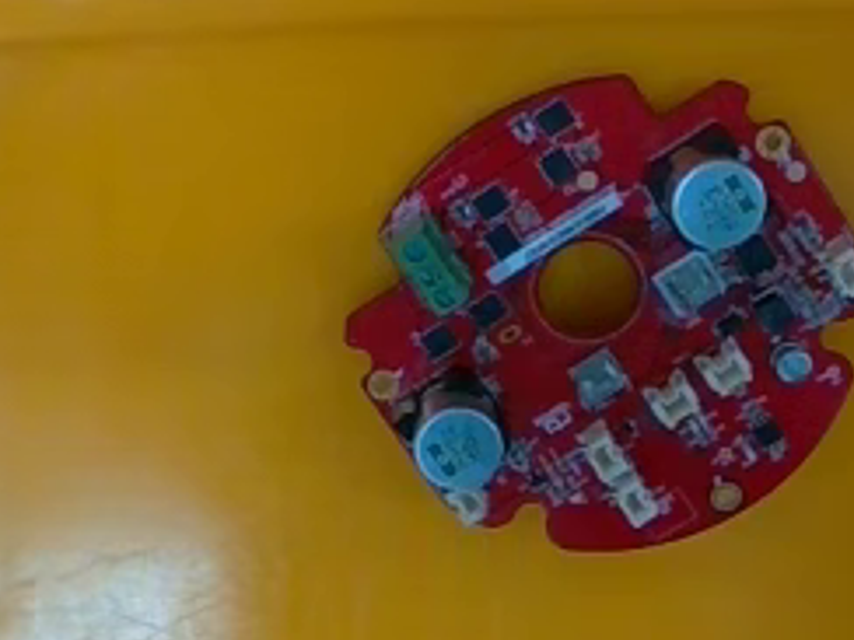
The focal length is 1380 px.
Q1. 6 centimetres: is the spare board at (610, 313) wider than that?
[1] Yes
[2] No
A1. 1

